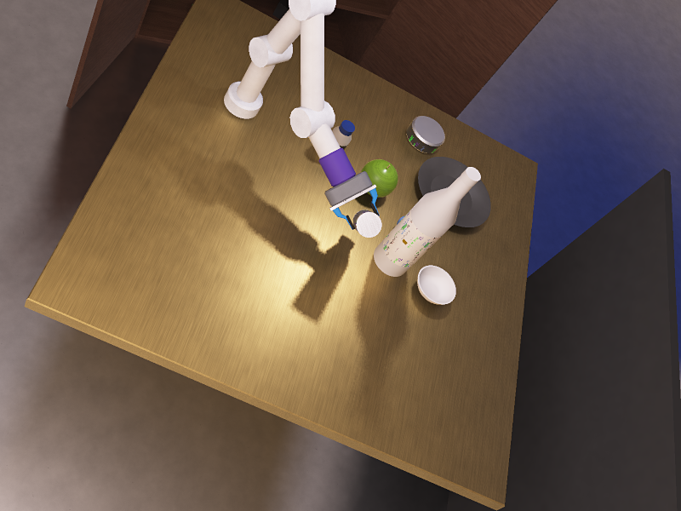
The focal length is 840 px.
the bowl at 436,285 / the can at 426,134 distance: 0.4 metres
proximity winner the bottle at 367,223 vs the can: the bottle
